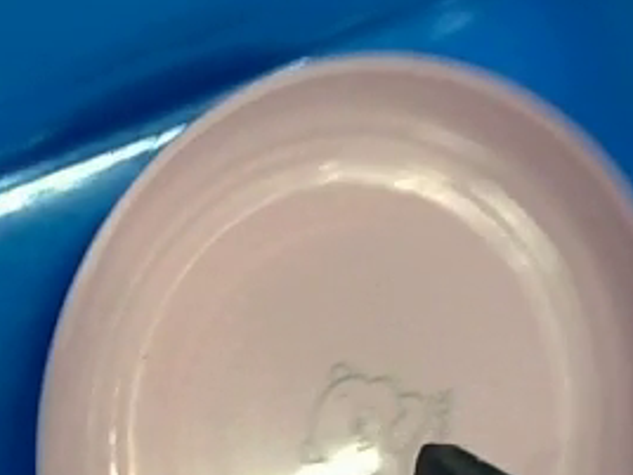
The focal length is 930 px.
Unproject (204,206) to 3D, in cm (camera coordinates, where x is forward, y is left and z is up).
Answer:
(24.8, 3.0, 0.8)

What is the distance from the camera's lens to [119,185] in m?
0.261

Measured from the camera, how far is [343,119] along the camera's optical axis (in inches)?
10.29

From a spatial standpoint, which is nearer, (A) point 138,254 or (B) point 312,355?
(A) point 138,254

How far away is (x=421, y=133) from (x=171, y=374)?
9.9 cm

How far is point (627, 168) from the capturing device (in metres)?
0.340

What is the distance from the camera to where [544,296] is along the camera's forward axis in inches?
11.69

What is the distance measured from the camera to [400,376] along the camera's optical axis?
27.6cm

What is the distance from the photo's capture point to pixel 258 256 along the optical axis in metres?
0.259

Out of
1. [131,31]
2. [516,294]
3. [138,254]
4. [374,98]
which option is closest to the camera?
[131,31]

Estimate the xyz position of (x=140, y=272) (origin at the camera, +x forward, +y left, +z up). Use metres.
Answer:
(0.236, 0.046, -0.009)

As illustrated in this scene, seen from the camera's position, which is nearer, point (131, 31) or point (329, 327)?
point (131, 31)

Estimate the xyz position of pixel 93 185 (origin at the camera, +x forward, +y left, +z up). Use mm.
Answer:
(258, 63, 15)

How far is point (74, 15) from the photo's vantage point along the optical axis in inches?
7.39

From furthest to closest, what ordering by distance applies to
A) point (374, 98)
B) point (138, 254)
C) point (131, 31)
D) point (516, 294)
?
1. point (516, 294)
2. point (374, 98)
3. point (138, 254)
4. point (131, 31)

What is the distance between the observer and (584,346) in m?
0.301

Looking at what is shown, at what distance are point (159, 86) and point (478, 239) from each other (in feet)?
0.350

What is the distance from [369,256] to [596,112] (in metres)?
0.111

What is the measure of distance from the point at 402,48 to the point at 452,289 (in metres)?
0.078

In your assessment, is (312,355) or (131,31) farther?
(312,355)

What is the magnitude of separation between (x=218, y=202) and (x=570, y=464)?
0.140m

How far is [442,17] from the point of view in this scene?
0.313 meters

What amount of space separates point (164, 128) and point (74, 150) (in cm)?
2.7
